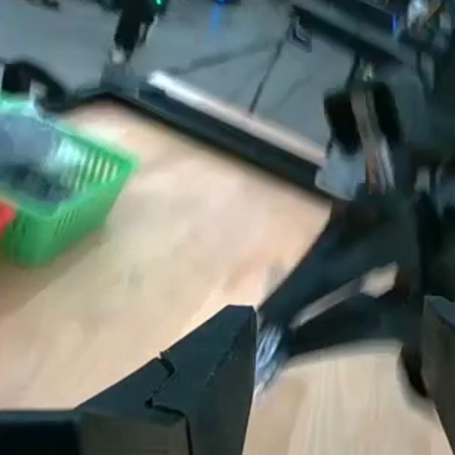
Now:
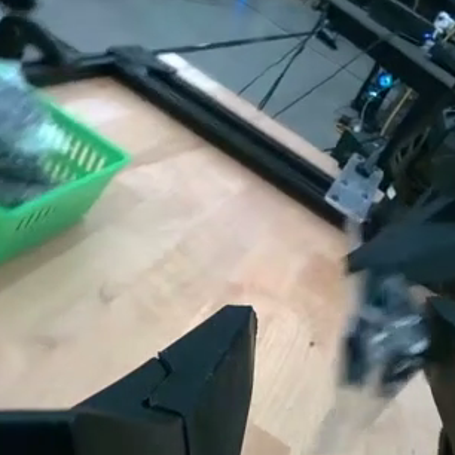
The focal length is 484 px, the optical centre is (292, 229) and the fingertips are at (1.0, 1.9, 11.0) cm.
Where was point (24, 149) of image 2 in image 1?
[50, 166]
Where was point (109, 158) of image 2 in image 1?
[120, 166]
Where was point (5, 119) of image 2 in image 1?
[32, 144]
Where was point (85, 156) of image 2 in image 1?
[100, 167]
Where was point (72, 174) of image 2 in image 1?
[92, 182]
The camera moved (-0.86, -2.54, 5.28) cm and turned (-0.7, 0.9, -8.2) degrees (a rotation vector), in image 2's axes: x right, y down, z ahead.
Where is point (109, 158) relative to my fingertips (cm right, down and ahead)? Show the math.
Same point in image 1: (120, 166)
Lens distortion: small
Corrected for the turn = (120, 166) rotated by (0.7, -0.9, 8.2) degrees = (122, 135)
Disparity in y = 135 − 158 = -23 px
Pixels from centre = 135 − 229 = -94 px
Depth = (focal length × move down − pixels from centre × move ahead) ÷ disparity = (484 × (-2.54) − (-94) × 5.28) ÷ (-23) = (-1229.36 − (-496.32)) ÷ (-23) = -733.04 ÷ (-23) = 31.9 cm
Right of the camera = (x − centre x) × depth ÷ focal length = (109 − 292) × 31.9 ÷ 484 = -12.1 cm
Down from the camera = (y − centre y) × depth ÷ focal length = (158 − 229) × 31.9 ÷ 484 = -4.7 cm
From the fingertips = (right, down, depth) − fingertips = (-12.1, -4.7, 31.9) − (1.0, 1.9, 11.0) = (-13.1, -6.6, 20.9) cm
Would the fingertips close on that exact spot? no
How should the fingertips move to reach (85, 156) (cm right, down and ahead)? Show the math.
Same point in image 1: (100, 167)
Lens distortion: small
Corrected for the turn = (100, 167) rotated by (0.7, -0.9, 8.2) degrees = (102, 133)
Disparity in y = 133 − 156 = -23 px
Pixels from centre = 133 − 229 = -96 px
Depth = (focal length × move down − pixels from centre × move ahead) ÷ disparity = (484 × (-2.54) − (-96) × 5.28) ÷ (-23) = (-1229.36 − (-506.88)) ÷ (-23) = -722.48 ÷ (-23) = 31.4 cm
Right of the camera = (x − centre x) × depth ÷ focal length = (85 − 292) × 31.4 ÷ 484 = -13.4 cm
Down from the camera = (y − centre y) × depth ÷ focal length = (156 − 229) × 31.4 ÷ 484 = -4.7 cm
From the fingertips = (right, down, depth) − fingertips = (-13.4, -4.7, 31.4) − (1.0, 1.9, 11.0) = (-14.4, -6.6, 20.4) cm
Would the fingertips close on that exact spot? no
